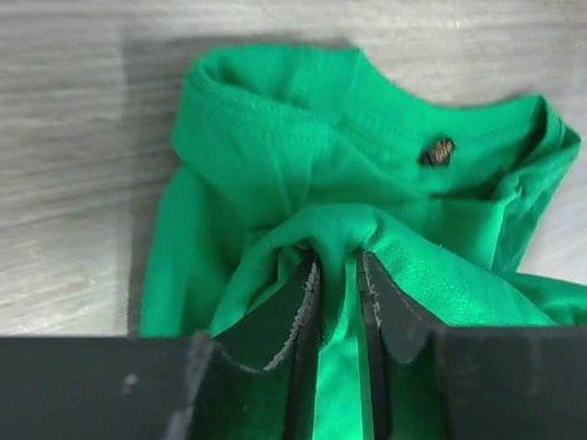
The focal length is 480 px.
To be in line with the green cloth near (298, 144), the fingertips should slide 0.014 metres left.
By my estimate, the green cloth is 0.158 metres from the camera.
